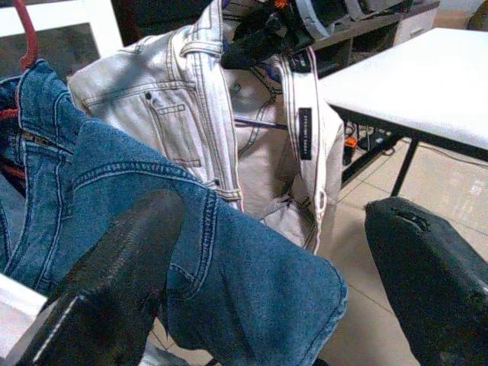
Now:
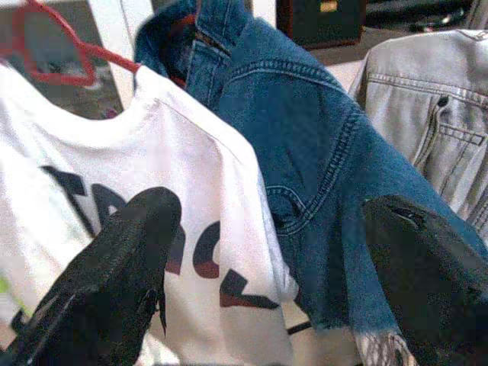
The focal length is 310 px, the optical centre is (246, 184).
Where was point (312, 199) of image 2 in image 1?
[197, 271]
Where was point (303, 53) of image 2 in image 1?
[148, 151]
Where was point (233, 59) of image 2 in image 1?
[77, 162]
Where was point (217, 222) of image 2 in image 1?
hidden
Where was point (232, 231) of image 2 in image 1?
hidden
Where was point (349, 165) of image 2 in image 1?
[219, 242]
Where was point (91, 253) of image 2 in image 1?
on the gripper
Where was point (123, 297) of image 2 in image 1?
on the gripper
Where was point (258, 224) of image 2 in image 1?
hidden
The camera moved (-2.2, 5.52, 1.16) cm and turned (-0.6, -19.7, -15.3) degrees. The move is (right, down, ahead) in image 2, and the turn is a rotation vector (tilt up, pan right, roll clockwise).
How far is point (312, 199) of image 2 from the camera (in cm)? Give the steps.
Same point in image 1: (197, 271)
Lens distortion: small
With the camera's turn undone = (197, 271) rotated by (0.6, 19.7, 15.3) degrees = (283, 265)
Parallax in y = 265 - 199 = 66 px
Pixels from centre = 265 - 184 = 81 px
Depth = (focal length * move down - pixels from centre * move ahead) / parallax = (310 * 5.52 - 81 * 1.16) / 66 = (1711.2 - 93.96) / 66 = 1617.24 / 66 = 24.5 cm
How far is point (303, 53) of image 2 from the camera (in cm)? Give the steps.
Same point in image 1: (148, 151)
Lens distortion: small
With the camera's turn undone = (148, 151) rotated by (0.6, 19.7, 15.3) degrees = (268, 139)
Parallax in y = 139 - 53 = 86 px
Pixels from centre = 139 - 184 = -45 px
Depth = (focal length * move down - pixels from centre * move ahead) / parallax = (310 * 5.52 - (-45) * 1.16) / 86 = (1711.2 - (-52.2)) / 86 = 1763.4 / 86 = 20.5 cm
